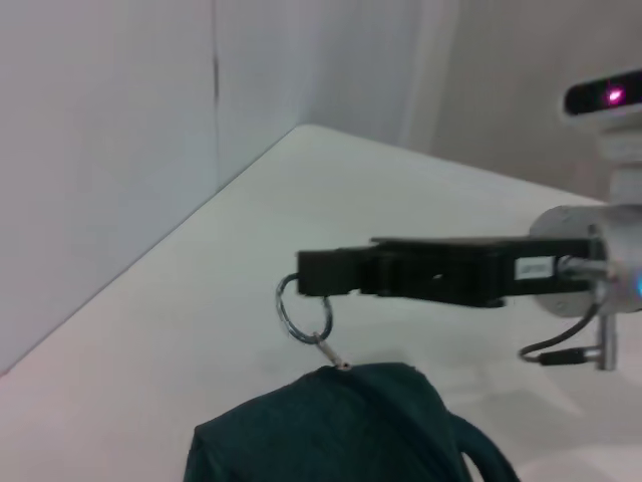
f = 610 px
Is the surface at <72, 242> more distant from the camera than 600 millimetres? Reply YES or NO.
NO
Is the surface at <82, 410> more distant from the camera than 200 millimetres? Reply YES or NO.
YES
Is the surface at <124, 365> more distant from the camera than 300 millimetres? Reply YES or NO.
YES
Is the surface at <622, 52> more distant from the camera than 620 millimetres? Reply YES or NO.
YES
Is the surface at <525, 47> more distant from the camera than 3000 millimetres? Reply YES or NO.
NO
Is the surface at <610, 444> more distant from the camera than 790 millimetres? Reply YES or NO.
NO
